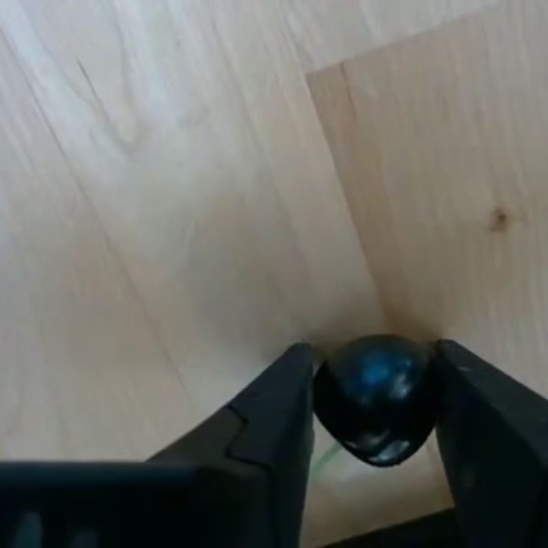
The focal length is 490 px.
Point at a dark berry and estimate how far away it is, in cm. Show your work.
Pixel: (376, 398)
Edges: (375, 335), (375, 466)
Size in the image = 466 − 335 = 131 px
Actual size ≈ 2.5 cm
Distance from the camera = focal length × actual size ÷ size in the image = 490 × 2.5 ÷ 131 = 9.4 cm
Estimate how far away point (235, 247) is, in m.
0.10
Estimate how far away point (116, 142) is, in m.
0.09
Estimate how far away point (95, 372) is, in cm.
10.7
